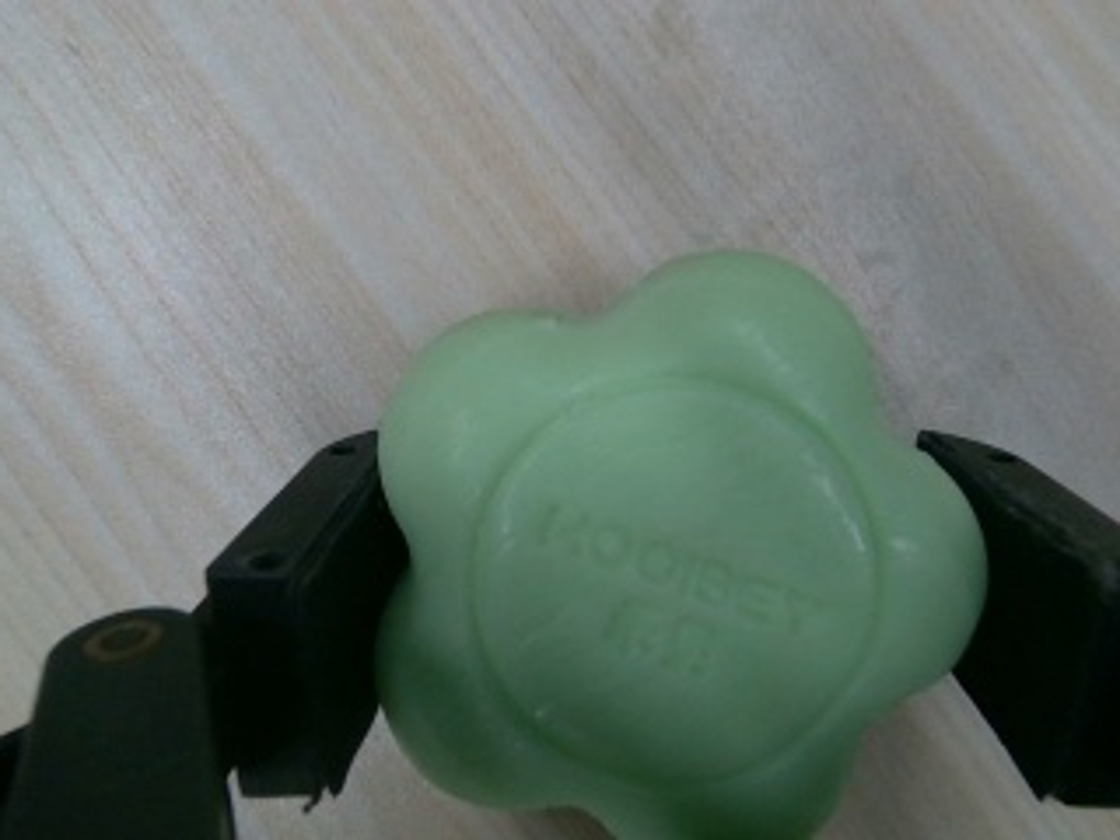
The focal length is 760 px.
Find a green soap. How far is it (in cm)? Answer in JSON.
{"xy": [694, 582], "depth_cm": 5.9}
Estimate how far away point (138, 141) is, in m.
0.101
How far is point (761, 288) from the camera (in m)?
0.063
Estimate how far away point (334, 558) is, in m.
0.068
